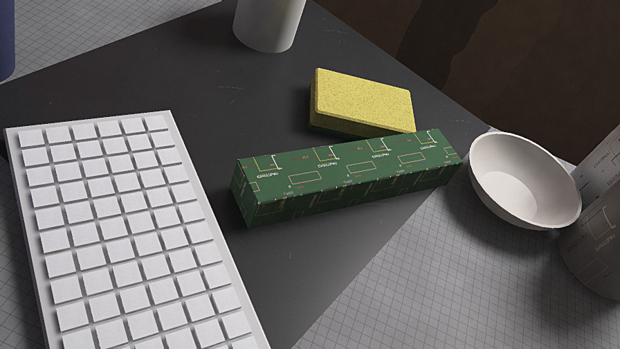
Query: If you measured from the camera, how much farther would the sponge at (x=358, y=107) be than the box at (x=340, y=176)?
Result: 3.1 in.
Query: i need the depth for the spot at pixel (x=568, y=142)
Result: 39.1 in.
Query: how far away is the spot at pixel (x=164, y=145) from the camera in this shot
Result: 17.3 in.
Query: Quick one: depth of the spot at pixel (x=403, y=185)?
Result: 19.3 in.
